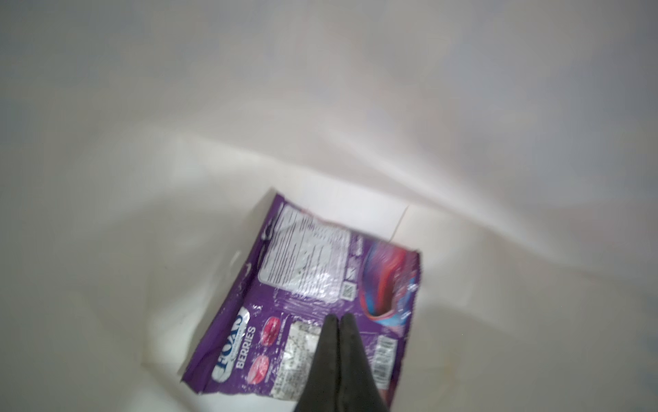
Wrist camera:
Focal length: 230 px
In the photo, the purple packet near (x=316, y=269) is found to the left of the gripper.
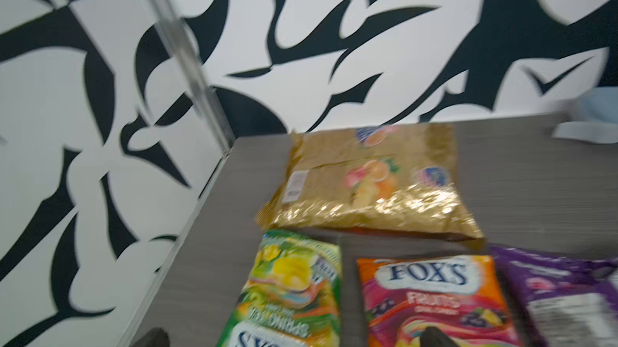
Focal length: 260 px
In the photo, the gold packet near (x=370, y=177) is found to the right of the gripper.
